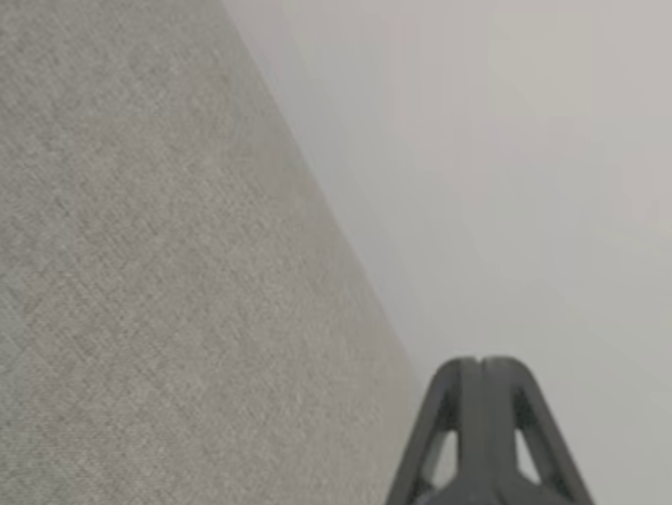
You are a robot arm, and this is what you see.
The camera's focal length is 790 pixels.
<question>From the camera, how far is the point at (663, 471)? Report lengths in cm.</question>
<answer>74.6 centimetres</answer>
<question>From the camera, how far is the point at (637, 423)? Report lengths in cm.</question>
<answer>72.0 centimetres</answer>
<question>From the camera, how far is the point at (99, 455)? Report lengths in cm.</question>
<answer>23.5 centimetres</answer>
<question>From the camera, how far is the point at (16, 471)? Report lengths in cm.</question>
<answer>21.1 centimetres</answer>
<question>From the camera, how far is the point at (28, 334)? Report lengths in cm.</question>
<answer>22.8 centimetres</answer>
